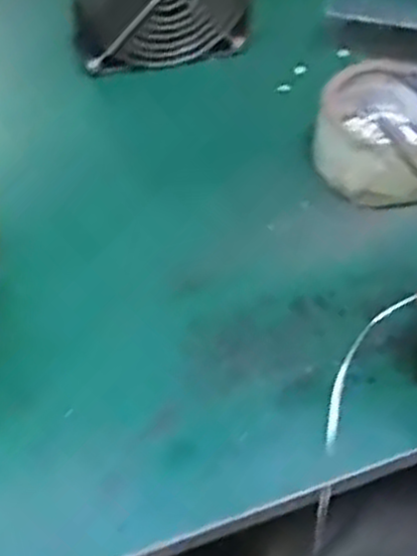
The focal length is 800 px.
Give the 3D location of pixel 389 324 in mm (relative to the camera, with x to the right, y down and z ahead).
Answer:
(101, 28, 460)

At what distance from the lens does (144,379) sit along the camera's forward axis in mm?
442

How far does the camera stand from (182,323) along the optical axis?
1.550 ft

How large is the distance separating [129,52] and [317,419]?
307mm

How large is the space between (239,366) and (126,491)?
0.315 feet

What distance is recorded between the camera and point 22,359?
43.7 cm

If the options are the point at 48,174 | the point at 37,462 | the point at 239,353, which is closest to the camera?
the point at 37,462

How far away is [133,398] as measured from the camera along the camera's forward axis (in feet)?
1.422

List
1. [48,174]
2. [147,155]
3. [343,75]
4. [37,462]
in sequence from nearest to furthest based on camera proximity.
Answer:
[37,462]
[343,75]
[147,155]
[48,174]

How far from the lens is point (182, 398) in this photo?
1.427 feet

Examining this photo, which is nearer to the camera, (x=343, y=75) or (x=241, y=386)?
(x=241, y=386)

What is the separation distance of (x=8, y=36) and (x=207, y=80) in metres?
1.033

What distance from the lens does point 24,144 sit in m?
1.701

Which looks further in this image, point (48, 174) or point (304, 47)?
point (48, 174)

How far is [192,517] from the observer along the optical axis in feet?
1.304

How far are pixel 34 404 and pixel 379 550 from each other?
280 mm

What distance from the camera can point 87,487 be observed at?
0.406m

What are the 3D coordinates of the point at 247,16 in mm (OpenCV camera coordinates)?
(26, -182, 607)

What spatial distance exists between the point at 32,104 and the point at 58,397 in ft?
4.302

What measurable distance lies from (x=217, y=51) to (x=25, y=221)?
3.853 ft

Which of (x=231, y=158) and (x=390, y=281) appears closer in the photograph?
(x=390, y=281)

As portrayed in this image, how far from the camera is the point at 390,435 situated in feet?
1.395

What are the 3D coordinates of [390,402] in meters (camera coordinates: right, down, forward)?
(0.098, 0.068, 0.440)
